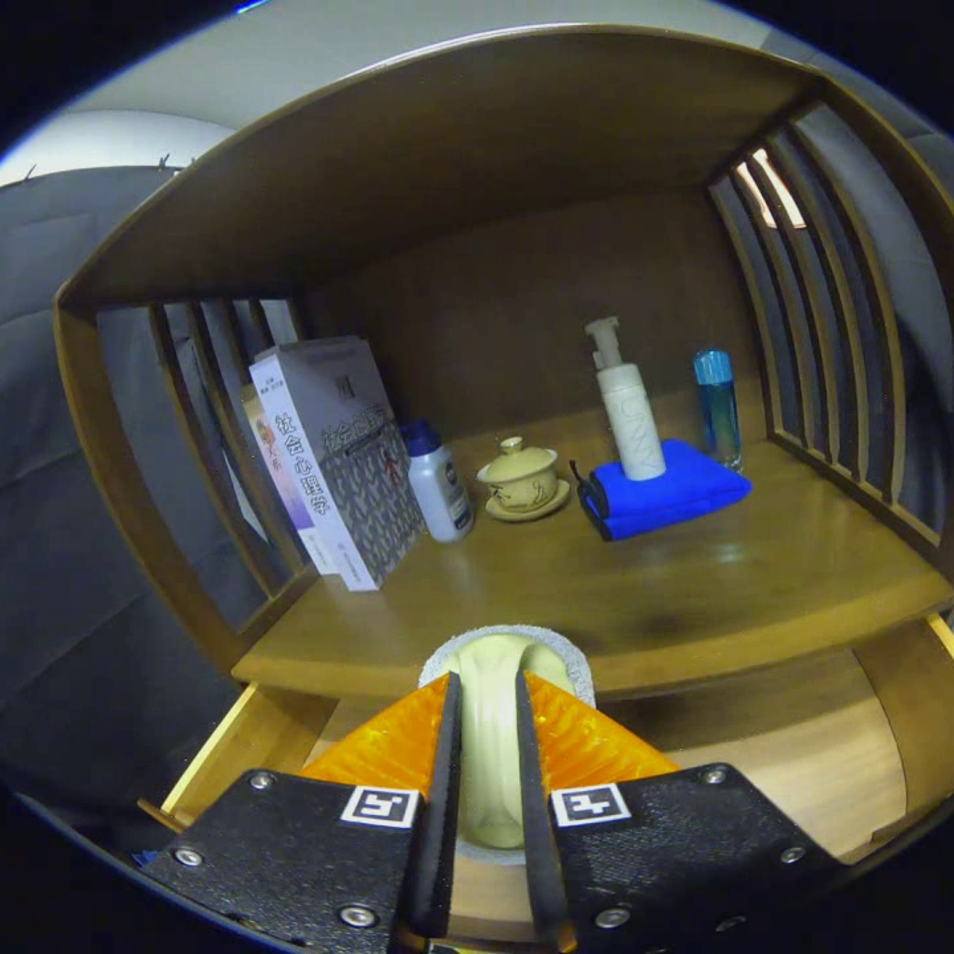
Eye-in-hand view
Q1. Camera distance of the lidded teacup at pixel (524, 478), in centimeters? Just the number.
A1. 39.7

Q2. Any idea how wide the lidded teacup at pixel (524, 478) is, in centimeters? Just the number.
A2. 7.4

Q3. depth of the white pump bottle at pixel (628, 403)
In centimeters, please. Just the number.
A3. 39.1

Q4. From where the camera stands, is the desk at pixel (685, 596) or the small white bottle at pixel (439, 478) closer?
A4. desk

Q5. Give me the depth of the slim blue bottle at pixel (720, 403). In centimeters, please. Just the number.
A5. 35.8

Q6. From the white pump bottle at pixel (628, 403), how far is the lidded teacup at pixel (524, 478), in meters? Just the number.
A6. 0.131

